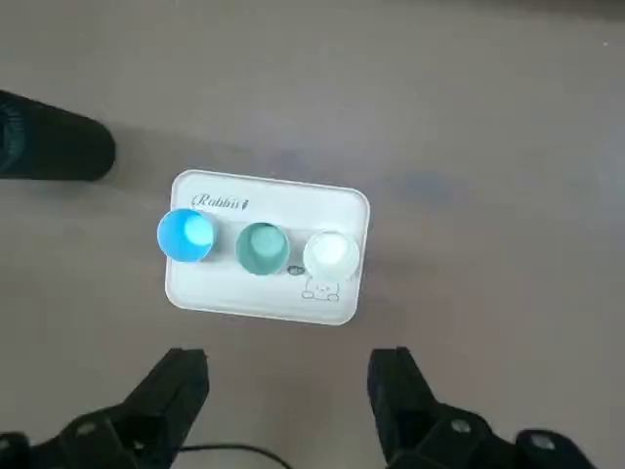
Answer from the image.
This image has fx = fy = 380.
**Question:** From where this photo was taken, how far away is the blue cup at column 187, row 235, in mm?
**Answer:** 553 mm or so.

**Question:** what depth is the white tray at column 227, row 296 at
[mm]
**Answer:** About 611 mm.

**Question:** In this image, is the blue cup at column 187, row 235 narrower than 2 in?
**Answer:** No

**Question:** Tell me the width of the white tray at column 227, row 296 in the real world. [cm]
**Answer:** Best guess: 31.0 cm.

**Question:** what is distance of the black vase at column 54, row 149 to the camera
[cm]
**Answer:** Estimated at 43.8 cm.

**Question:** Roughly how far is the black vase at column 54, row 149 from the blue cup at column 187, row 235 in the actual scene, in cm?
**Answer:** I'd say 19.3 cm.

